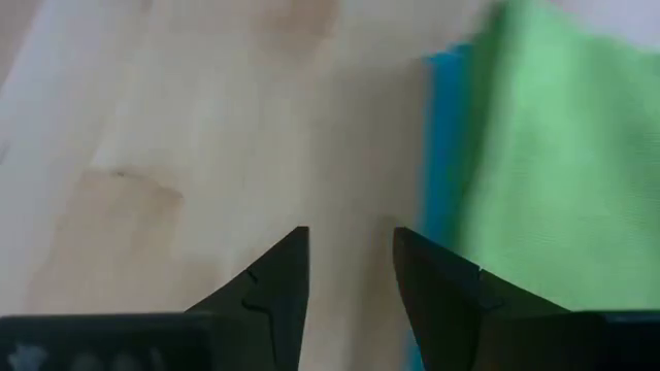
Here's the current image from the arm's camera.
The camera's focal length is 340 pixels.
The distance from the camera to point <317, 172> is 6.3 in.
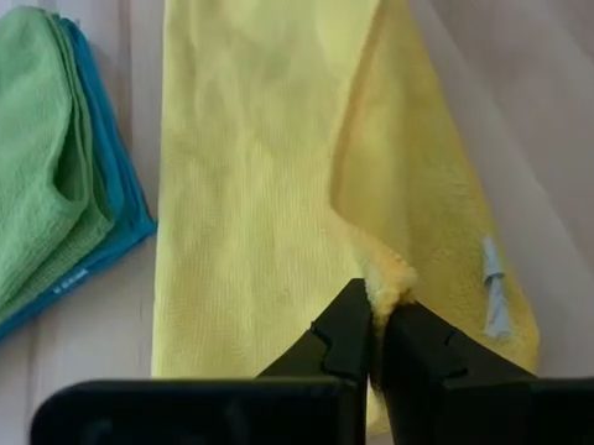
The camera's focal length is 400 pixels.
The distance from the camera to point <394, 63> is 6.9 in.
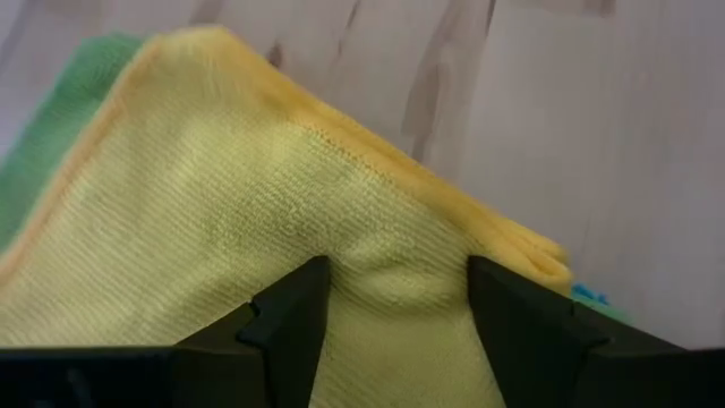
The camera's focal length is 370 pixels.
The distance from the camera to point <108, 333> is 4.2 in.
